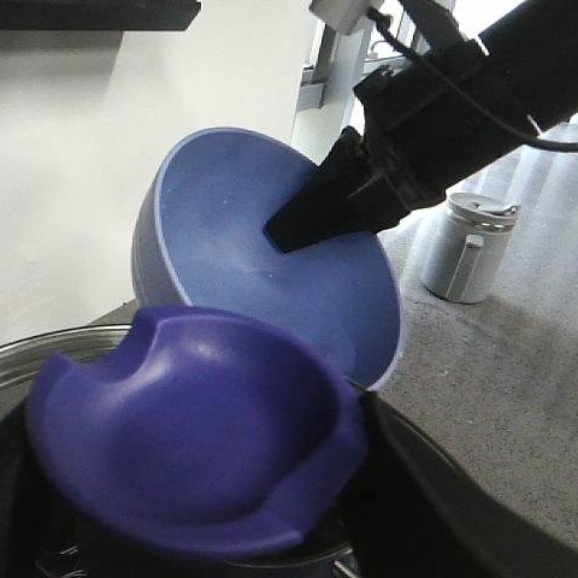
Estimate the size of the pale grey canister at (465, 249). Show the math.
True span ≈ 13.9 cm
Opposite edges: (447, 298), (485, 197)
Span in pixels = sqrt((485 - 447)^2 + (298 - 197)^2) = 108 px
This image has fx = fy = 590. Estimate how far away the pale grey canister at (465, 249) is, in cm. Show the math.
Distance from the camera = focal length * true span / span in pixels = 590 * 13.9 / 108 = 75.9 cm
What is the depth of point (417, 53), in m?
0.285
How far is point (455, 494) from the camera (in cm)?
7.8
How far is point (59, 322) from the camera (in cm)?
57.7
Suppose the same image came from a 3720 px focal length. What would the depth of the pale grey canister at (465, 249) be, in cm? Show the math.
Distance from the camera = focal length * true span / span in pixels = 3720 * 13.9 / 108 = 478.8 cm
